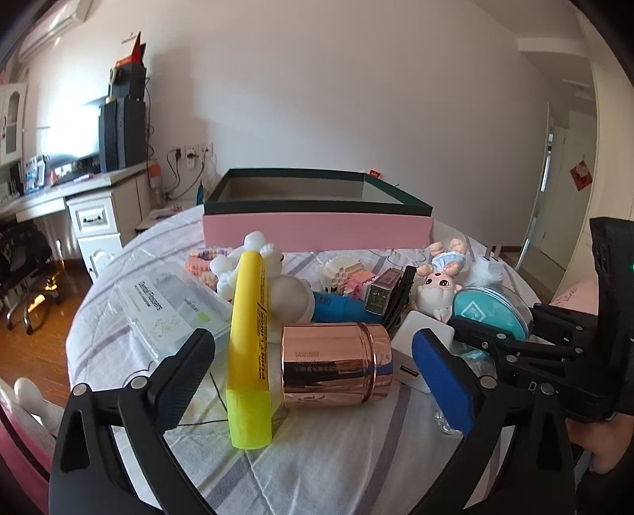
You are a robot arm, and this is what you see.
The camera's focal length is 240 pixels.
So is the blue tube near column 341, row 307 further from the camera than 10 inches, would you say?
No.
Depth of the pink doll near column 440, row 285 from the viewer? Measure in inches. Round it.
7 inches.
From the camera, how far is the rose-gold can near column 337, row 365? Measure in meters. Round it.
0.10 meters.
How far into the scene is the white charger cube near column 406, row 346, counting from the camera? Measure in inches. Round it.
5 inches.
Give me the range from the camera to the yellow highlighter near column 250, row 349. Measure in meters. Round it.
0.10 meters.
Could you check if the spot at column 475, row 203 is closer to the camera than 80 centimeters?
No.
